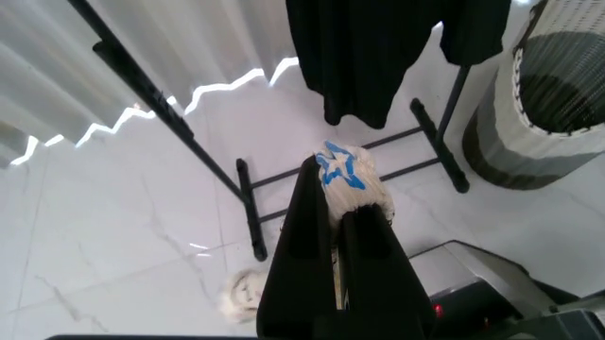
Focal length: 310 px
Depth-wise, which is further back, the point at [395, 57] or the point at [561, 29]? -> the point at [561, 29]
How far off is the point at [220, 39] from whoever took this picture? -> It's 122.1cm away.
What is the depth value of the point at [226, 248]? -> The point at [226, 248] sits about 105.8cm away.
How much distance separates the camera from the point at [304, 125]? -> It's about 124.3cm away.
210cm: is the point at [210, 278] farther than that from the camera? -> No
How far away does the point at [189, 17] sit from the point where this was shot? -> Estimated at 112.0cm.
